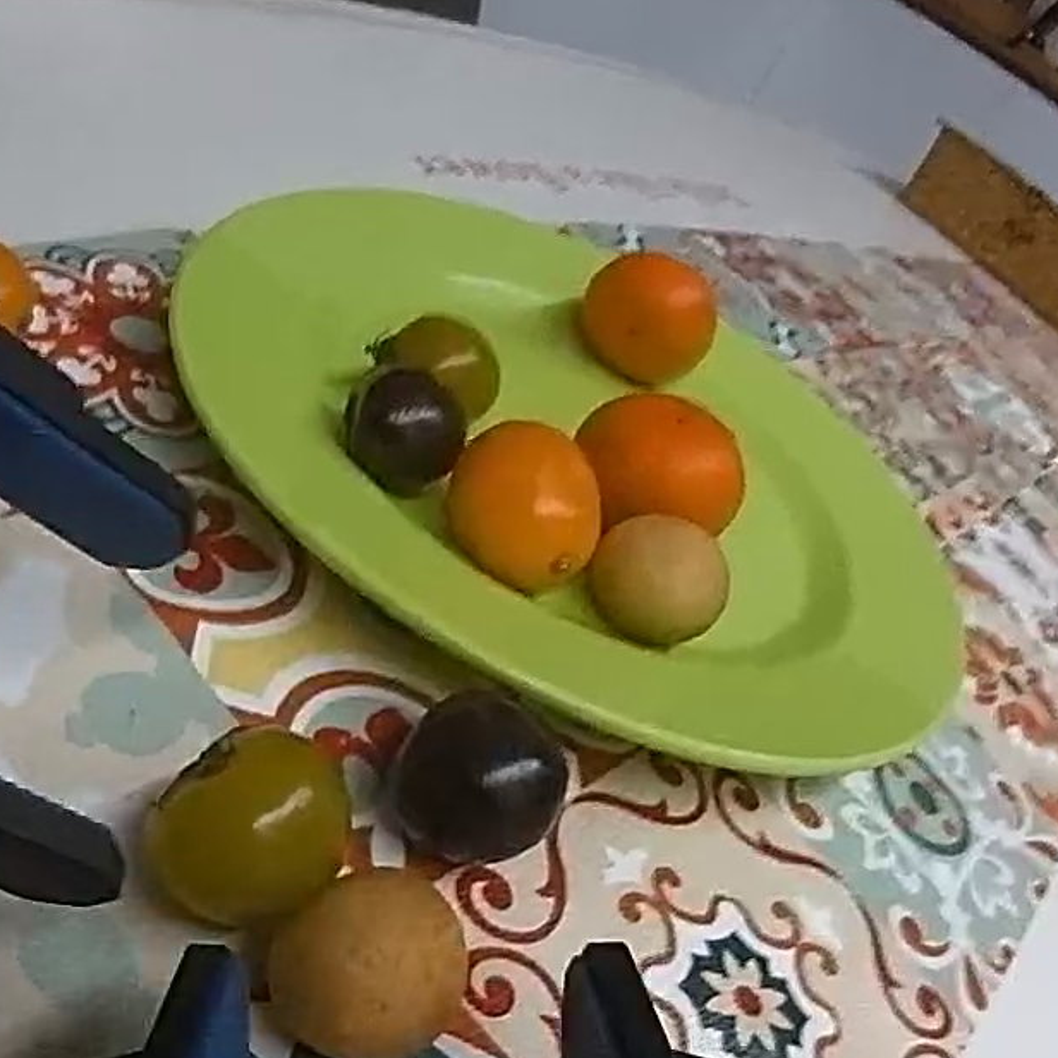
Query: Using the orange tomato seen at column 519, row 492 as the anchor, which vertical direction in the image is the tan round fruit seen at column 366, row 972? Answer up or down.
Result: down
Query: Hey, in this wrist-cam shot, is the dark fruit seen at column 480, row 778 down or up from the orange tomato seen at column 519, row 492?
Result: down
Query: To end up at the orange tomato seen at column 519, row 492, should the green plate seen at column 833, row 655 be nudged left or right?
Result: left
